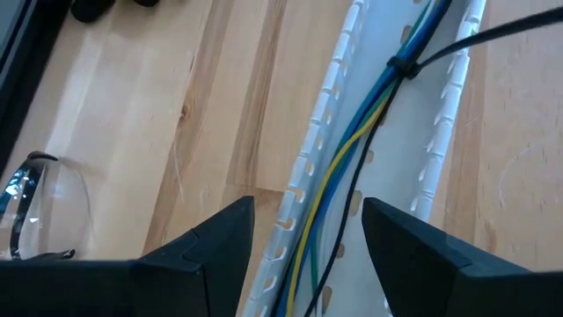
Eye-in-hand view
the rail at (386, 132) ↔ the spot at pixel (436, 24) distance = 7.1 centimetres.
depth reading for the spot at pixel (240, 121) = 18.0 centimetres.
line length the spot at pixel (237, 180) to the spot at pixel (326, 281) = 7.4 centimetres.
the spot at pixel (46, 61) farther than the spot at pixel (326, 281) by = 9.6 centimetres.
